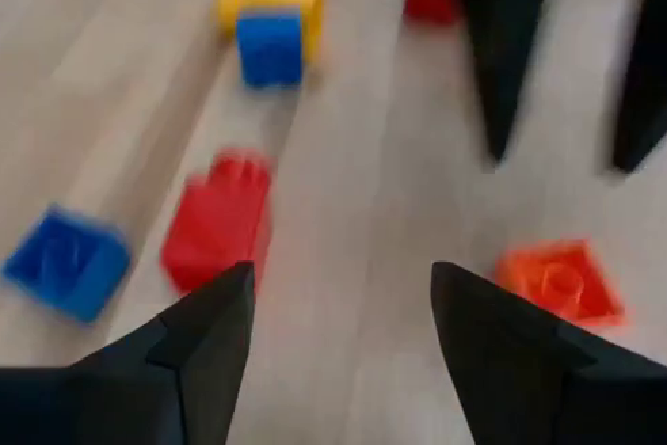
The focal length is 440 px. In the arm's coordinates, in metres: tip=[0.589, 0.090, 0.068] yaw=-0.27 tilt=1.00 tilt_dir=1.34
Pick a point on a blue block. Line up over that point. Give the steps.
Blue block: at (67, 262)
Going straight down, the gripper lands at: (341, 356)
Error right in the picture: about -0.100 m
Error up in the picture: about 0.028 m
Picture right, in the arm's axes = (cos(yaw), sin(yaw)) = (cos(-0.27), sin(-0.27)) = (0.964, -0.267)
Picture up, in the arm's axes = (-sin(yaw), cos(yaw)) = (0.267, 0.964)
Move = error right * picture right + error up * picture up = -0.100 * (0.964, -0.267) + 0.028 * (0.267, 0.964) = (-0.089, 0.054) m
Goal = tip + move = (0.589, 0.090) + (-0.089, 0.054) = (0.500, 0.144) m
Length of the move = sqrt((-0.089)^2 + 0.054^2) = 0.104 m
Lined up before the move (within 0.02 m)? 0.104 >= 0.02, so no
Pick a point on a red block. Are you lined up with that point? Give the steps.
Red block: at (218, 217)
Going straight down, the gripper lands at: (341, 356)
Error right in the picture: about -0.042 m
Error up in the picture: about 0.038 m
Picture right, in the arm's axes = (cos(yaw), sin(yaw)) = (cos(-0.27), sin(-0.27)) = (0.964, -0.267)
Picture up, in the arm's axes = (-sin(yaw), cos(yaw)) = (0.267, 0.964)
Move = error right * picture right + error up * picture up = -0.042 * (0.964, -0.267) + 0.038 * (0.267, 0.964) = (-0.030, 0.048) m
Goal = tip + move = (0.589, 0.090) + (-0.030, 0.048) = (0.559, 0.138) m
Length of the move = sqrt((-0.030)^2 + 0.048^2) = 0.057 m
Lined up (within 0.02 m)? 0.057 >= 0.02, so no
